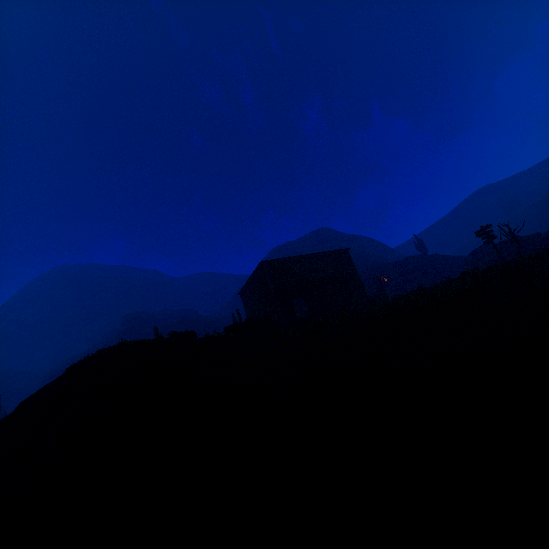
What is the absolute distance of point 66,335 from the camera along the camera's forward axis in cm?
7606

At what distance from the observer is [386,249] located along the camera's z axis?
68812 mm

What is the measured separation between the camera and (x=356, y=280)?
2780cm

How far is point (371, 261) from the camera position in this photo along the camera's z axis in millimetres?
54781

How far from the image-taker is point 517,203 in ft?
216

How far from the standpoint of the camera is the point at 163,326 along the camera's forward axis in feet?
172

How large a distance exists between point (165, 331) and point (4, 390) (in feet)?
111

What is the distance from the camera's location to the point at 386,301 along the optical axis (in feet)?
56.0

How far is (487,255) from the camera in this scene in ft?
109

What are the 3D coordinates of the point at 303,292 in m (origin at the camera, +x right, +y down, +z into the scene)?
(2.60, 1.67, 24.83)

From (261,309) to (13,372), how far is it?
64085 millimetres

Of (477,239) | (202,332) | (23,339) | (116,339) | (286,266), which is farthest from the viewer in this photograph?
(23,339)

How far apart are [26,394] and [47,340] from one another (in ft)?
84.9

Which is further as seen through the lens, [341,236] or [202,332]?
[341,236]

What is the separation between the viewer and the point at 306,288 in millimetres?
25141

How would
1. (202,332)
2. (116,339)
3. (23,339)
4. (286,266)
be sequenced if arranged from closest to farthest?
(286,266) < (202,332) < (116,339) < (23,339)

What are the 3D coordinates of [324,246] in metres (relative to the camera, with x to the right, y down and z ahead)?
(12.04, -6.69, 65.88)

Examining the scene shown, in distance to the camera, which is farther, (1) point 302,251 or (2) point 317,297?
(1) point 302,251

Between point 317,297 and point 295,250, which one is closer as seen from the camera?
point 317,297

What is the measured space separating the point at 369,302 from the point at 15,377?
71436mm

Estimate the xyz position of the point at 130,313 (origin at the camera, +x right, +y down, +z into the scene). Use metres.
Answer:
(-31.54, 8.57, 60.25)

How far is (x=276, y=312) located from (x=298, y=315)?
31.6 feet

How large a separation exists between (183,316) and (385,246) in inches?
2096
